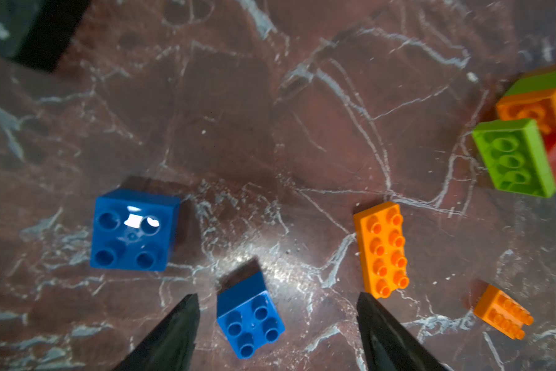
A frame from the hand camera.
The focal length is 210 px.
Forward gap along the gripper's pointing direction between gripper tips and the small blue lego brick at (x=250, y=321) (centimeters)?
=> approx. 1.2cm
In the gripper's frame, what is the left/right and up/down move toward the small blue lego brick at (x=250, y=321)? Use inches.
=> left by 0.6in, down by 1.3in
